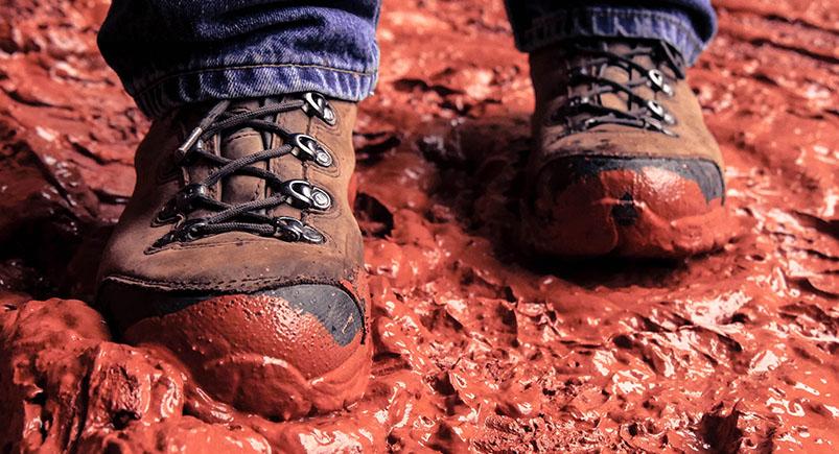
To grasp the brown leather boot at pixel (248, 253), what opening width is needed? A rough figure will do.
113 millimeters

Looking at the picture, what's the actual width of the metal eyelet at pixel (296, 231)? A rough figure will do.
10 millimeters

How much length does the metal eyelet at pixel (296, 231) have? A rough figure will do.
24 millimeters

